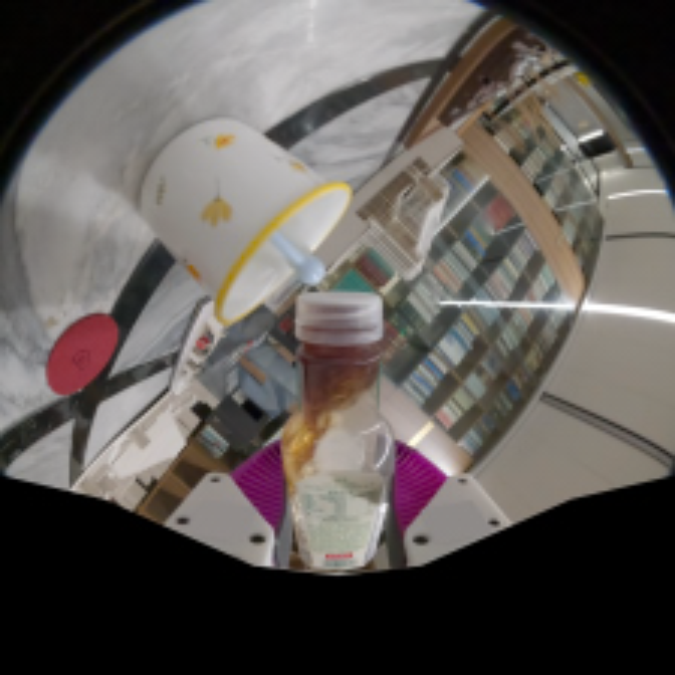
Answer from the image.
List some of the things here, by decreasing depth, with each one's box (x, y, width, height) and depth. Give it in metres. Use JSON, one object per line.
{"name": "bookshelf", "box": [322, 154, 251, 304], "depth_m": 2.247}
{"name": "white floral cup", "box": [142, 118, 211, 207], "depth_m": 0.087}

